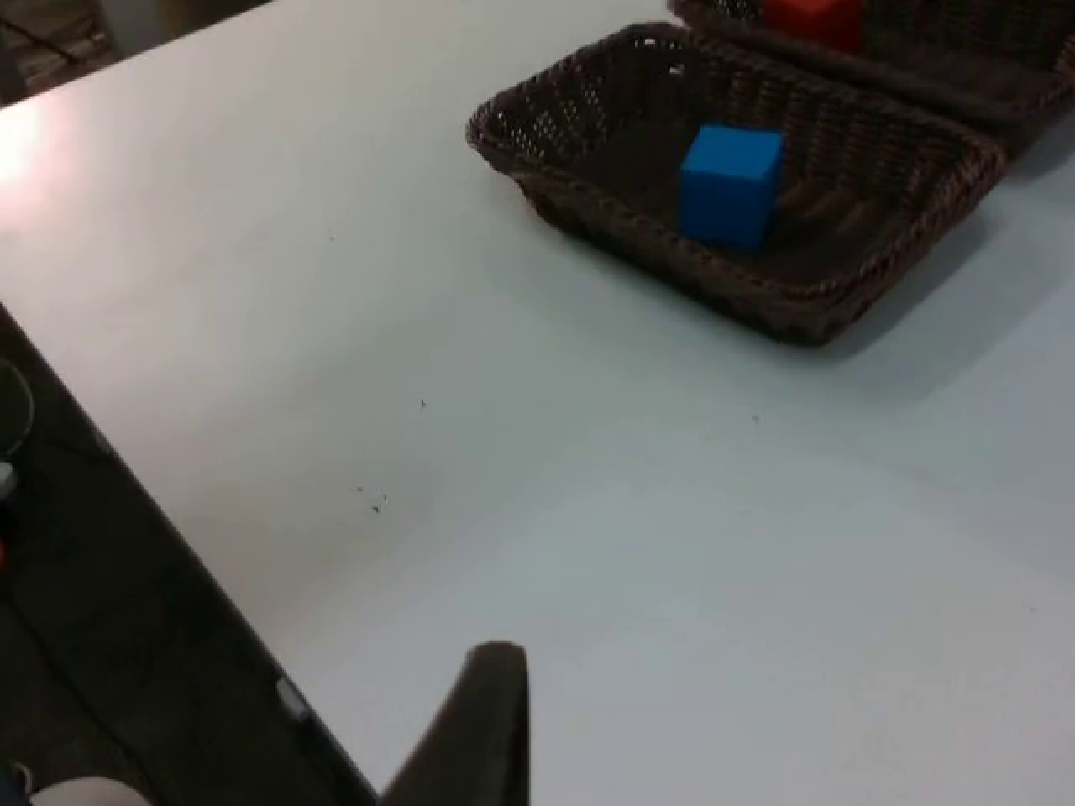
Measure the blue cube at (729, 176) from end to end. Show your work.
Physical span ≈ 6.8 cm
Endpoints: (721, 244), (735, 129)
Span in the image = √((735 - 721)² + (244 - 129)²) = 116 px
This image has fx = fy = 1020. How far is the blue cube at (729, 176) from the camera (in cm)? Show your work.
Distance = focal length · physical span / span in the image = 1020 · 6.8 / 116 = 59.8 cm
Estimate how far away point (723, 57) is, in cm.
69.3
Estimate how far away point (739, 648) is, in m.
0.450
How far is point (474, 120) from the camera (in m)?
0.662
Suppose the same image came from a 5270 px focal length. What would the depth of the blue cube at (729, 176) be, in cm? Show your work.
Distance = focal length · physical span / span in the image = 5270 · 6.8 / 116 = 308.9 cm
